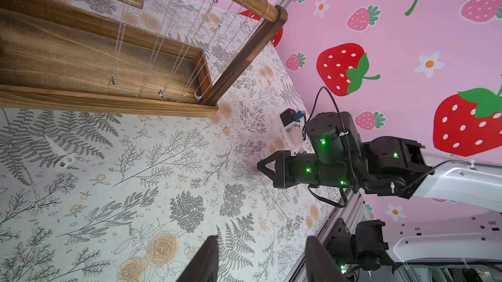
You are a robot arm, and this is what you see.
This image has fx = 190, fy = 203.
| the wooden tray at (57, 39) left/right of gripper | left |
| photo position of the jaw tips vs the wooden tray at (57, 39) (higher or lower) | lower |
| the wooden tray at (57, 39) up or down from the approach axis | up |
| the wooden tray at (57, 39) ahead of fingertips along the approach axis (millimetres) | 258 |
